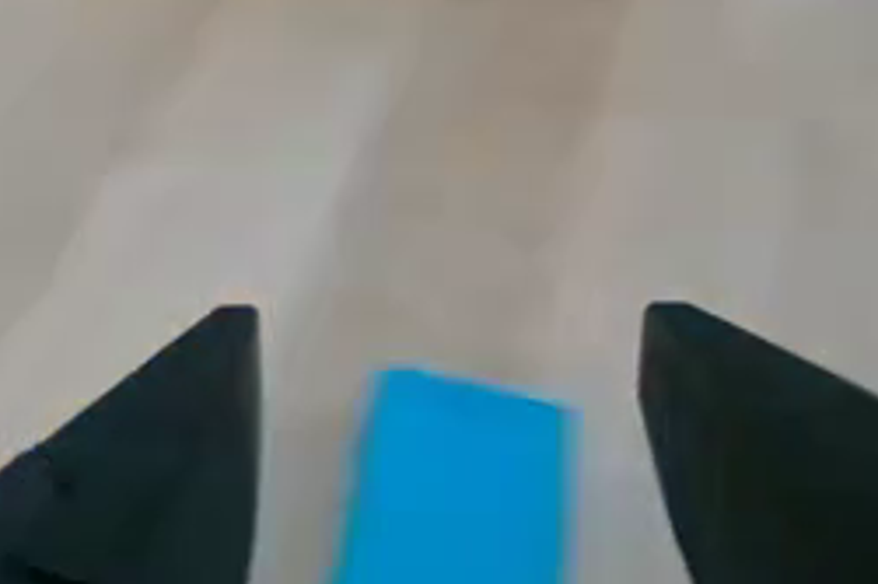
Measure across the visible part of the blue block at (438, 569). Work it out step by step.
Physical size ≈ 3.4 cm
Edge pixels: (342, 564), (562, 577)
Size in the image = √((562 - 342)² + (577 - 564)²) = 220 px
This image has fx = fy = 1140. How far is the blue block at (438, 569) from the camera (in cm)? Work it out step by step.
Depth = focal length · physical size / size in the image = 1140 · 3.4 / 220 = 17.6 cm
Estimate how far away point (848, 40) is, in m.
0.299
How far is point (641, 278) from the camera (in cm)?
23.7
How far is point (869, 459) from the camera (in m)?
0.072
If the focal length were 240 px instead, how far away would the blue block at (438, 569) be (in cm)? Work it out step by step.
Depth = focal length · physical size / size in the image = 240 · 3.4 / 220 = 3.7 cm
